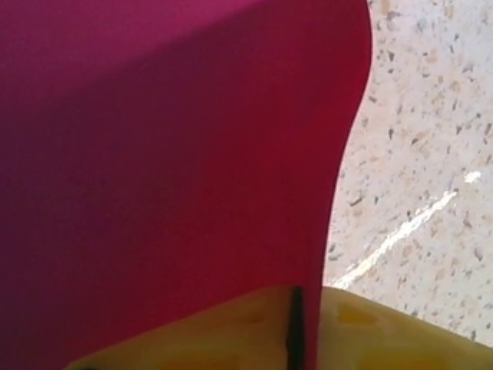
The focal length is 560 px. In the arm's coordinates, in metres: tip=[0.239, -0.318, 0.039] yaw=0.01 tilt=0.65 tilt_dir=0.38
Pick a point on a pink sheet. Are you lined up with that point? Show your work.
Pink sheet: at (103, 36)
Where the gripper would land if it went straight down: (226, 246)
Gap right in the picture ≈ -0.021 m
Gap up in the picture ≈ 0.044 m
Picture right, in the arm's axes = (cos(yaw), sin(yaw)) = (cos(0.01), sin(0.01)) = (1.000, 0.010)
Picture up, in the arm's axes = (-sin(yaw), cos(yaw)) = (-0.010, 1.000)
Move = gap right * picture right + gap up * picture up = -0.021 * (1.000, 0.010) + 0.044 * (-0.010, 1.000) = (-0.021, 0.044) m
Target = tip + move = (0.239, -0.318) + (-0.021, 0.044) = (0.218, -0.274) m
Length of the move = sqrt((-0.021)^2 + 0.044^2) = 0.049 m
Lined up (within 0.02 m)? 0.049 >= 0.02, so no
